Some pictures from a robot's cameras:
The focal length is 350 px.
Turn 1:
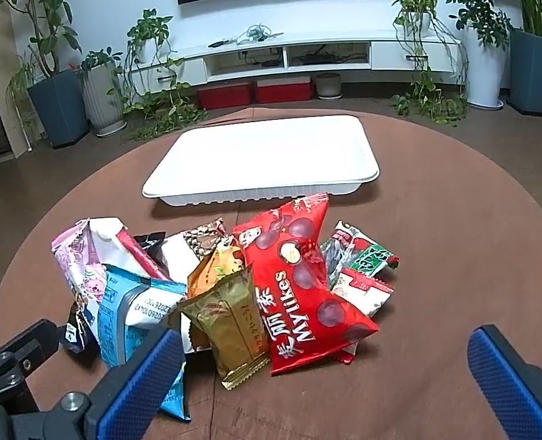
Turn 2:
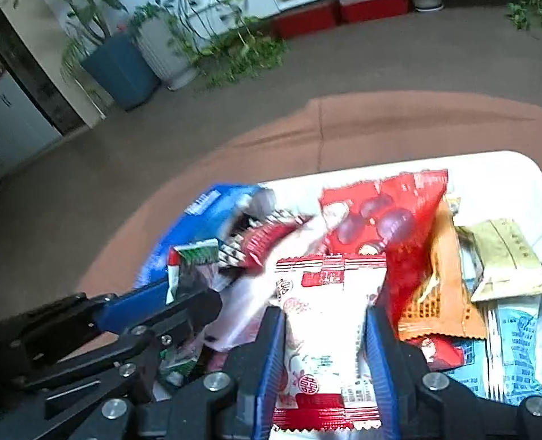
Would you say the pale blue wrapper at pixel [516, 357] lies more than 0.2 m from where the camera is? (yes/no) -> no
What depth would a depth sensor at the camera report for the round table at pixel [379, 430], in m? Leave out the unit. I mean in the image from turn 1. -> 0.16
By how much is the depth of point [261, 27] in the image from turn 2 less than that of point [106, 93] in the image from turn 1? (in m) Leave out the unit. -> 0.31
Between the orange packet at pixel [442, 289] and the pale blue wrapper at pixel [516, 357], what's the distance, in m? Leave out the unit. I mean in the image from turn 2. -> 0.05
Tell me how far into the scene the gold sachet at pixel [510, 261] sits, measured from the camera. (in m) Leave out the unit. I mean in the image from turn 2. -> 0.15
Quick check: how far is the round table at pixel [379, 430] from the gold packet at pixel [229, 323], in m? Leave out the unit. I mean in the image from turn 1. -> 0.10
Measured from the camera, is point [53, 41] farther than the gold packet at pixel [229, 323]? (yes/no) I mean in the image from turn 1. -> yes
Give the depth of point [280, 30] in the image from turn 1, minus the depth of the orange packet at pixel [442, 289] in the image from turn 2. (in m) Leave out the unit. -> 1.88
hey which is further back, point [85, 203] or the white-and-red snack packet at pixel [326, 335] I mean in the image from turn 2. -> point [85, 203]
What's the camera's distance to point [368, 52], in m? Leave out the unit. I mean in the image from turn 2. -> 1.38
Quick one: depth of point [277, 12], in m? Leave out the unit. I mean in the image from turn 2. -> 1.61
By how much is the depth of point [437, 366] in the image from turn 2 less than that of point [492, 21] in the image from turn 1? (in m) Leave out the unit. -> 1.36
